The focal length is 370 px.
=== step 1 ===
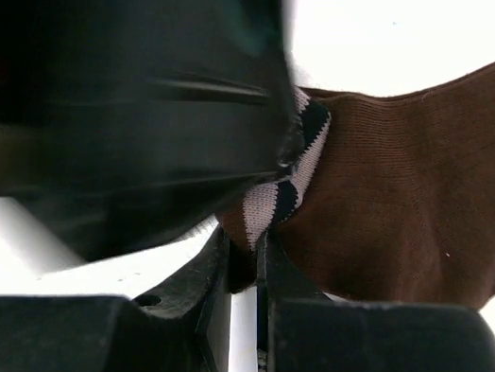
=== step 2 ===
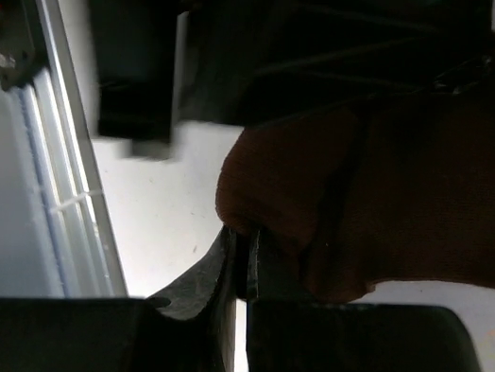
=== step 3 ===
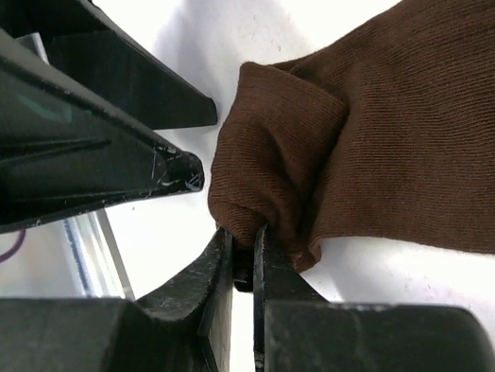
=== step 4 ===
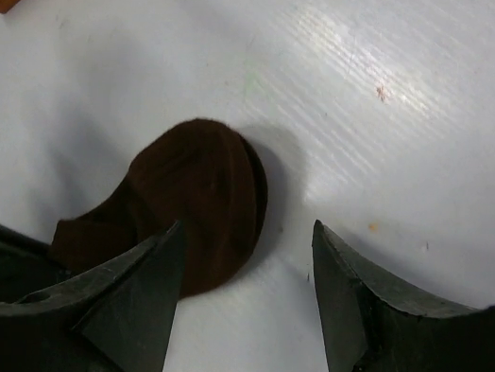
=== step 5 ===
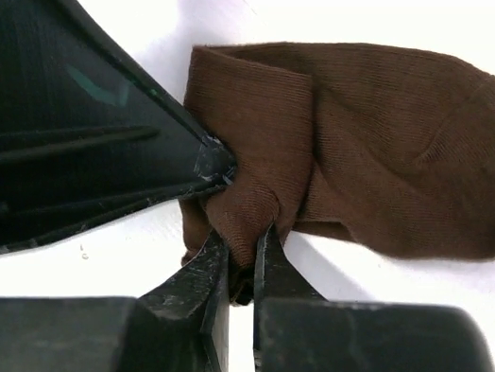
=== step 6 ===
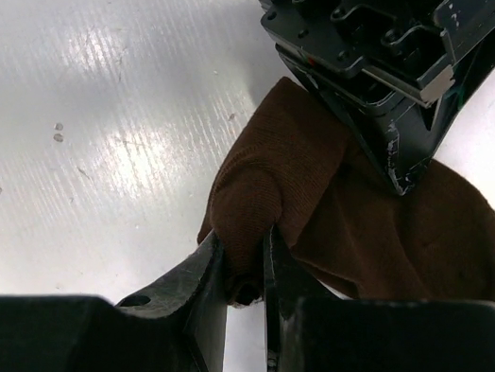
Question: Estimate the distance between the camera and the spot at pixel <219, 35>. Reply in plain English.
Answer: The depth is 18.0 cm.

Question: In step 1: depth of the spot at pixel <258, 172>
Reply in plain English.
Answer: It's roughly 10.0 cm from the lens.

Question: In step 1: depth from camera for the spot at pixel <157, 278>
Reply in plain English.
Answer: Roughly 16.1 cm from the viewpoint.

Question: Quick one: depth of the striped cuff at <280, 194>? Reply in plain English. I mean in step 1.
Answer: Close to 13.4 cm.

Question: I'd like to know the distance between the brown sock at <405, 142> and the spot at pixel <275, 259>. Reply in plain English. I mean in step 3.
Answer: Straight line: 5.9 cm.

